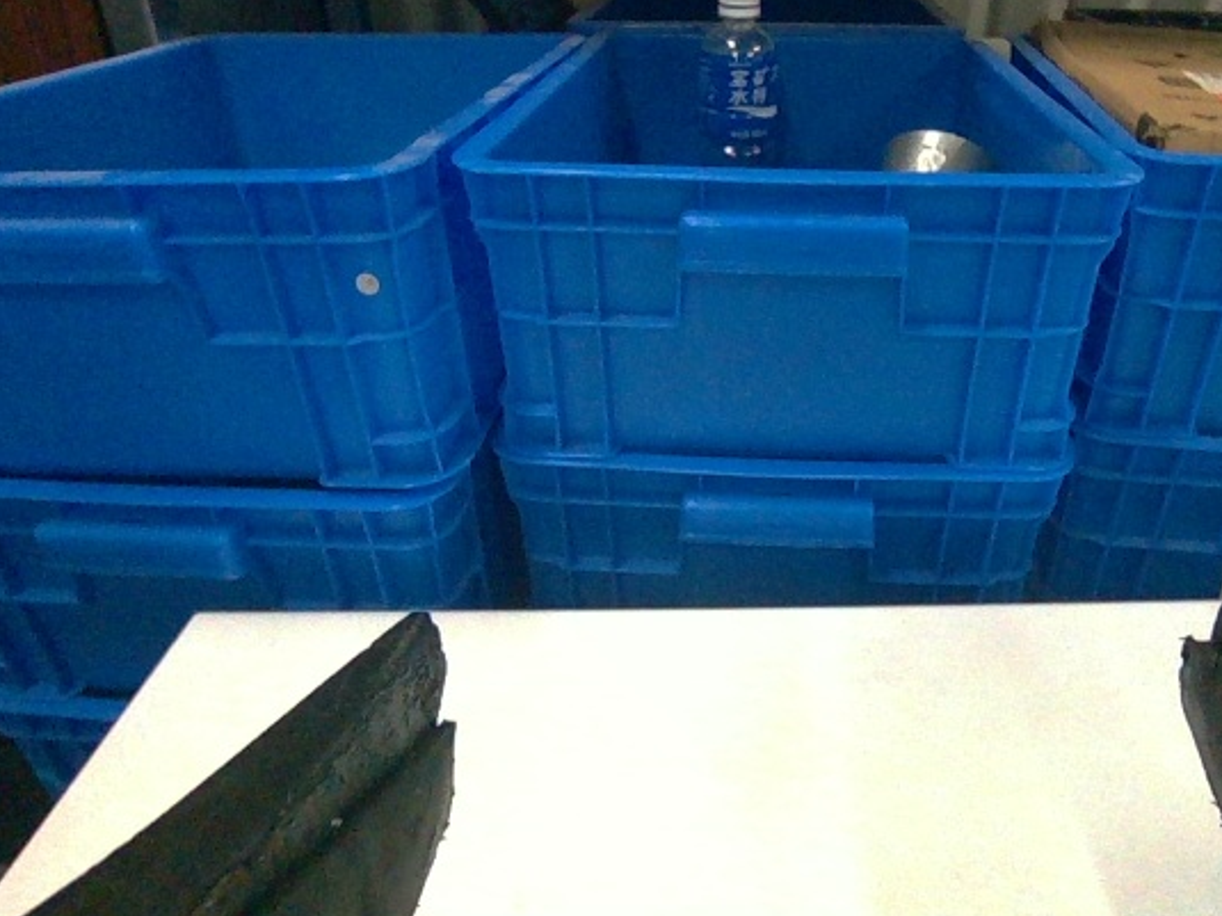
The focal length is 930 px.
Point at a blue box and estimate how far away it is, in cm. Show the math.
Position in the image: (830, 307)
Endpoints: (483, 235), (1106, 252)
Size in the image = √((1106 - 483)² + (252 - 235)²) = 623 px
Real size ≈ 29.2 cm
Distance from the camera = focal length · real size / size in the image = 930 · 29.2 / 623 = 43.6 cm
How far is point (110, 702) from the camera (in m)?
0.542
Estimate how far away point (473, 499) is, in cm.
50.2
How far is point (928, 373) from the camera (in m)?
0.465
